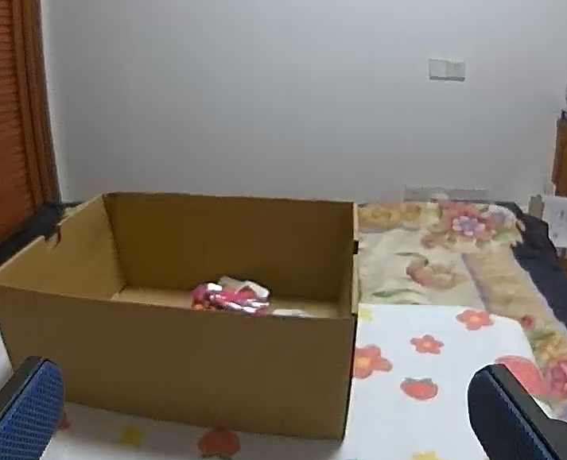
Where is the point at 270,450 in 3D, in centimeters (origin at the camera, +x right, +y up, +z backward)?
(-0.9, -17.4, -35.8)

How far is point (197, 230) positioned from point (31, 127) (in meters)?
1.035

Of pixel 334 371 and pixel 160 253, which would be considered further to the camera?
pixel 160 253

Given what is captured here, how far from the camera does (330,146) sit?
7.414 ft

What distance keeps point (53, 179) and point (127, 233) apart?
2.047 meters

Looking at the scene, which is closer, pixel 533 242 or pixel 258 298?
pixel 258 298

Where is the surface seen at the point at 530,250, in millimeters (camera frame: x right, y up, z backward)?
(710, -62, -1284)

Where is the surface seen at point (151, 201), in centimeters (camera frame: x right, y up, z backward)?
(-15.4, 3.3, -55.8)

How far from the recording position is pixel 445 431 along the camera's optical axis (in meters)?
0.369

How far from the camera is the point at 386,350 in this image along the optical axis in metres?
0.478

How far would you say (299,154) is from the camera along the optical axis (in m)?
2.291

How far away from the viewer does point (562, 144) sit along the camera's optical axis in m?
2.035

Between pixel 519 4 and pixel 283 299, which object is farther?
pixel 519 4

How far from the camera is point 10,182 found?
48.67 inches

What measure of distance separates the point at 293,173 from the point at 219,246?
1.795 metres

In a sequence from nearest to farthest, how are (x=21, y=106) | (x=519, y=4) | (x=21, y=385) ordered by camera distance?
(x=21, y=385) → (x=21, y=106) → (x=519, y=4)

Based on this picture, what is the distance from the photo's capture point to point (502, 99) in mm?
2075

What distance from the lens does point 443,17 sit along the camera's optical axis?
1966 millimetres

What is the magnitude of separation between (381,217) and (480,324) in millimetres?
974

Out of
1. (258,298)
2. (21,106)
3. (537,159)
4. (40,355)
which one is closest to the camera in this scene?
(40,355)

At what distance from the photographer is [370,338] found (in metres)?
0.499

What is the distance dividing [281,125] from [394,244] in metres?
1.093

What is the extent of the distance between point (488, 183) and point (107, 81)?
1.940 metres
